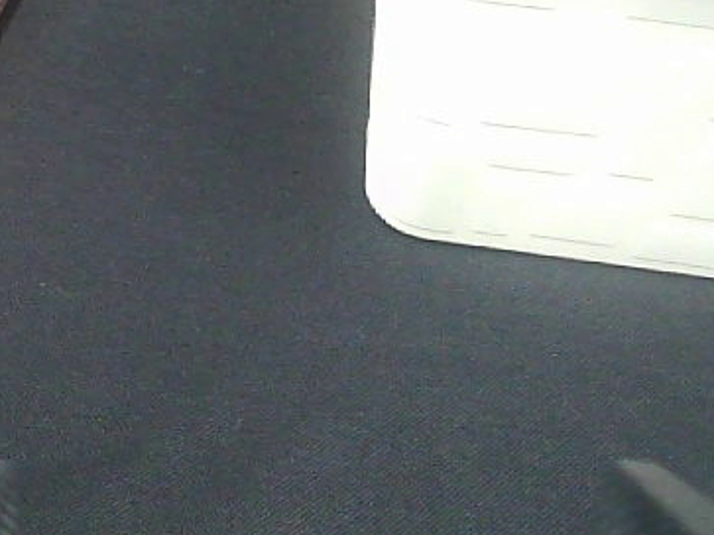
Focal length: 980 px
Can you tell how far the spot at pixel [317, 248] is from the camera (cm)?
Along the camera's viewing axis, the spot at pixel [317, 248] is 46.6 centimetres out.

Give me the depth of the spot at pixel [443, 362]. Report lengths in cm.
The distance between the camera and the spot at pixel [443, 362] comes out to 43.3 centimetres.

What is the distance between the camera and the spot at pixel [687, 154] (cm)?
From the lens, the spot at pixel [687, 154] is about 40.9 centimetres away.

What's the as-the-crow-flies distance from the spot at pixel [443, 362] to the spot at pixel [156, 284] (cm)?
distance from the spot at pixel [443, 362] to the spot at pixel [156, 284] is roughly 13.4 centimetres

